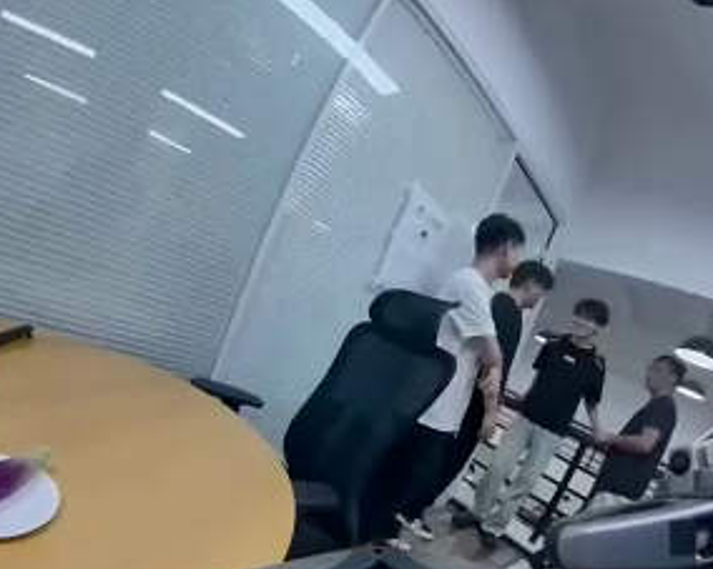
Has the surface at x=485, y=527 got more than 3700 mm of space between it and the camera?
Nope

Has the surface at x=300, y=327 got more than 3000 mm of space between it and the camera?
Nope

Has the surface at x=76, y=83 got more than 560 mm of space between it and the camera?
Yep

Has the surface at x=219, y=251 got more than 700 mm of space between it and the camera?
Yep

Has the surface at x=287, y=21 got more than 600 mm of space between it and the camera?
Yep

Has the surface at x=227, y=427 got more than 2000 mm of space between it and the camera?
Nope

